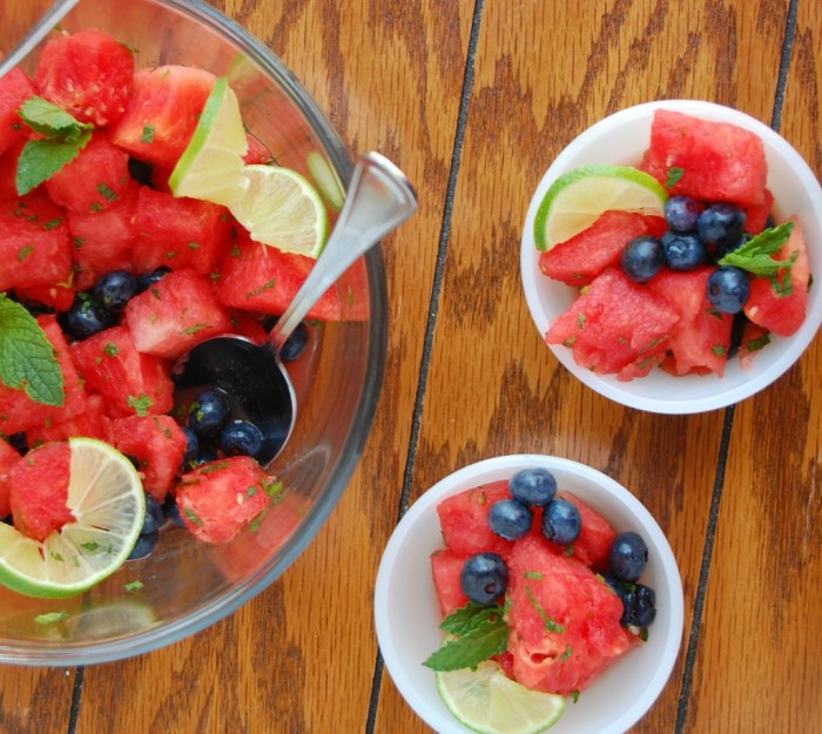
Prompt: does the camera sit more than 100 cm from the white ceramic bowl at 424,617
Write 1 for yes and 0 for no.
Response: 0

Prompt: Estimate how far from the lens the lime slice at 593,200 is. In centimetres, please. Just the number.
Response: 52.6

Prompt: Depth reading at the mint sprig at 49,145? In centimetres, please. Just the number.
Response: 51.2

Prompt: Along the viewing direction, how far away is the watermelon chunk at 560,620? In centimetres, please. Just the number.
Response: 52.8

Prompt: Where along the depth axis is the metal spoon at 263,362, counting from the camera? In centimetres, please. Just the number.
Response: 54.3

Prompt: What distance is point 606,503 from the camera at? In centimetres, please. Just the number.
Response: 56.0

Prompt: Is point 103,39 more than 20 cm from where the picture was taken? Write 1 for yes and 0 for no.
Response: 1

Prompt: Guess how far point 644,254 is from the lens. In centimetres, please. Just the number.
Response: 52.3

